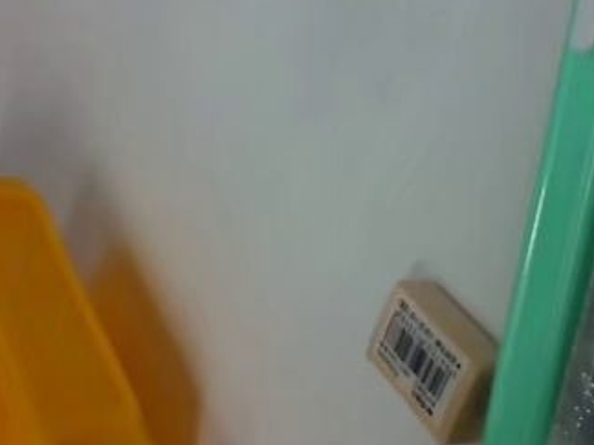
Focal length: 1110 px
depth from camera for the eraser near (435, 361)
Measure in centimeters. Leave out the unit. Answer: 23.9
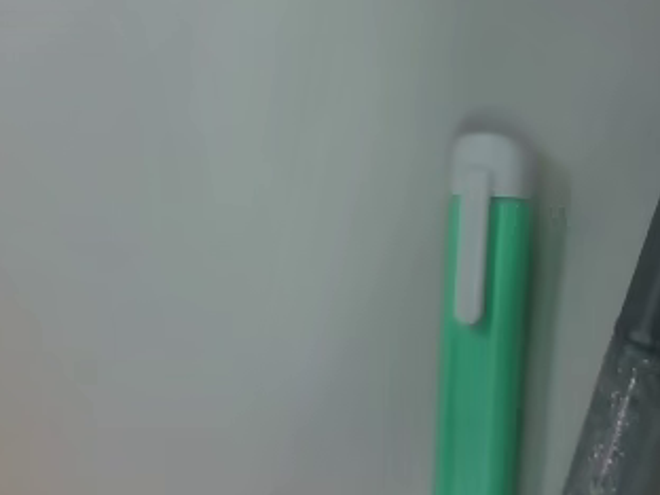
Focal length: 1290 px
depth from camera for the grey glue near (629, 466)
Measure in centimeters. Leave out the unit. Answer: 23.5
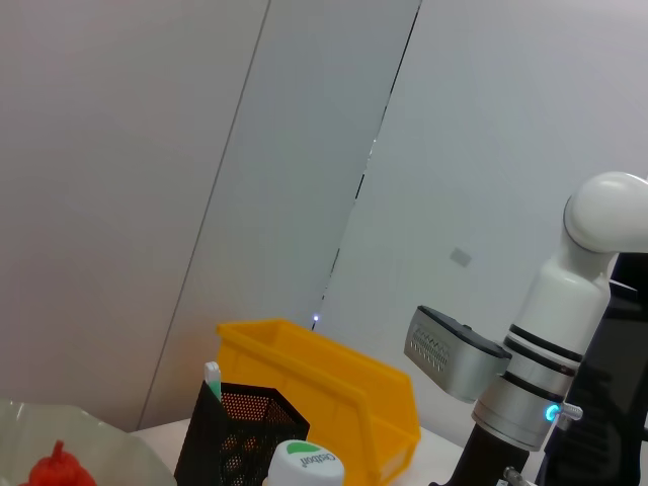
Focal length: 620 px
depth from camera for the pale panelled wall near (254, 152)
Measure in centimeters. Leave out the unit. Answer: 70.7
